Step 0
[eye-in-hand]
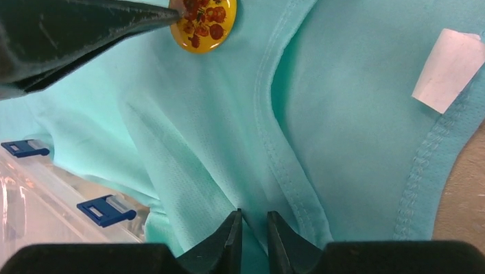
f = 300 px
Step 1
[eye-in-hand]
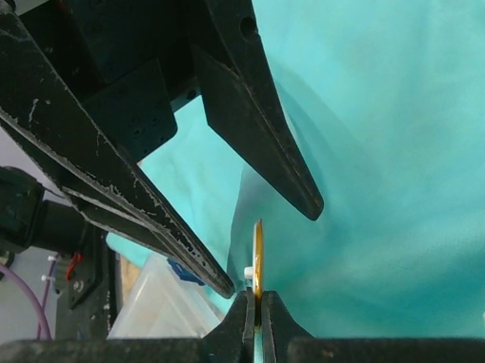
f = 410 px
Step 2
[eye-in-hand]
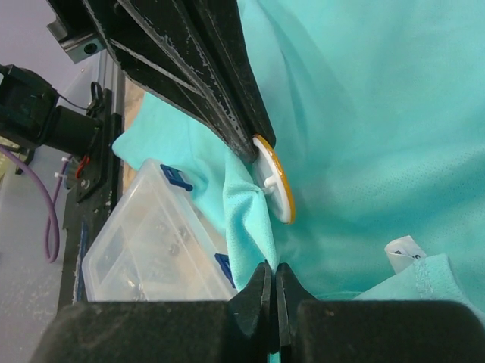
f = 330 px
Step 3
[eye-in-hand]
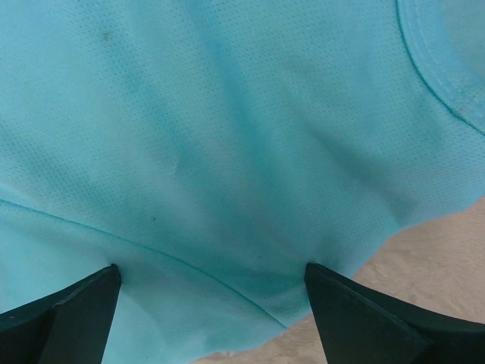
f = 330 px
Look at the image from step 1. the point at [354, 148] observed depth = 26.7 centimeters
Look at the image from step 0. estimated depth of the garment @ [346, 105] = 12.6 centimeters
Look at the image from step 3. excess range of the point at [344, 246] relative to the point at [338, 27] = 3.5 centimeters
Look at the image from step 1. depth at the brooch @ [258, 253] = 15.0 centimeters
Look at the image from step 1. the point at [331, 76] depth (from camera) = 31.0 centimeters
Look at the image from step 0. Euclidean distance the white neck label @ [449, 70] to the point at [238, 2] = 10.1 centimeters
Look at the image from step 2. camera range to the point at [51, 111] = 48.1 centimeters
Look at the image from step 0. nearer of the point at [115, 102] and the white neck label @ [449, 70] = the white neck label @ [449, 70]
